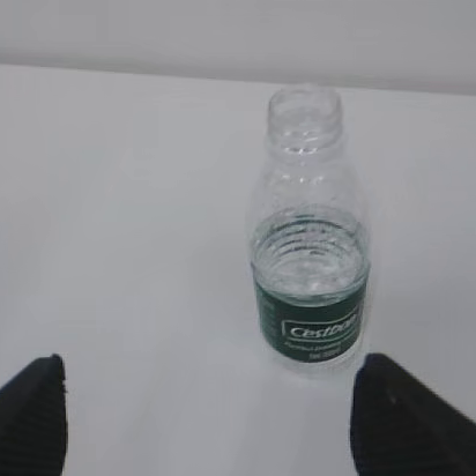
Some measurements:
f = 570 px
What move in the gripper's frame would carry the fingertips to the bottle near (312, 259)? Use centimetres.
right by 5.3, then down by 3.7, then forward by 13.8
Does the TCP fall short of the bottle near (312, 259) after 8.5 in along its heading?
No
